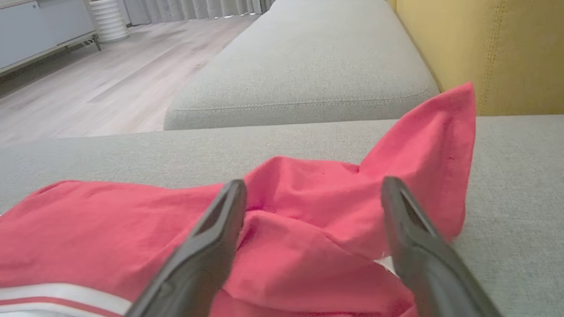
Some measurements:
Could you estimate how far the backrest at (553, 6) is from the camera? Answer in inches. Answer in JSON. Answer: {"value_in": 16.0}
Of the floor at (98, 88) and the spot at (365, 119), which sits deeper in the scene? Answer in JSON. Answer: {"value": "floor at (98, 88)"}
What's the as-the-crow-flies distance from the backrest at (553, 6) to the floor at (98, 88)? Answer in inches. Answer in JSON. Answer: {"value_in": 86.6}
How far into the scene is the spot at (346, 295), counting from the camera? Answer in inches. Answer in JSON. Answer: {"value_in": 7.1}
